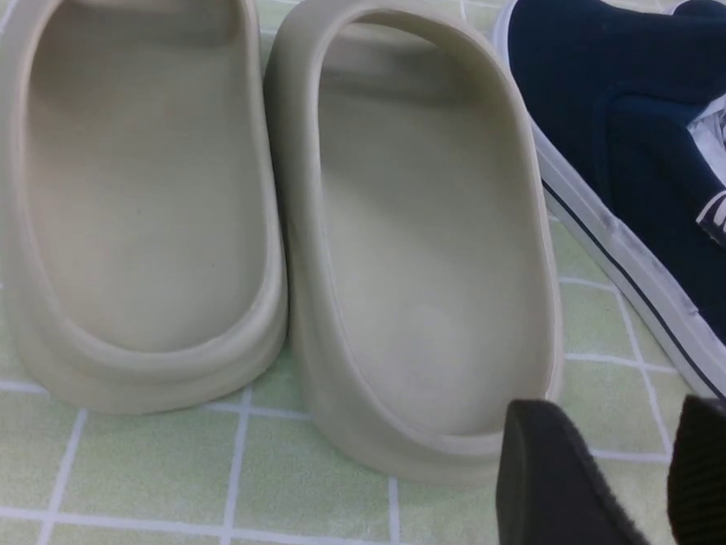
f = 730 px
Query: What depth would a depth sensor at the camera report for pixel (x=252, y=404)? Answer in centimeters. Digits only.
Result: 24.2
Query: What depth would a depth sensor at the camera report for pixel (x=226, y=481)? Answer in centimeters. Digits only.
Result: 22.2
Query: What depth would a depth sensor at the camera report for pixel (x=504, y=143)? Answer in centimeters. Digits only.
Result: 28.0
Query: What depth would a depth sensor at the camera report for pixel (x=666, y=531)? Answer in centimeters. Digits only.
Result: 24.1
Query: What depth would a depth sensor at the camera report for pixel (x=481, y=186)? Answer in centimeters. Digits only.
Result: 29.0
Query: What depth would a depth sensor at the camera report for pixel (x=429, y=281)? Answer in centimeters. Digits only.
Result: 26.6
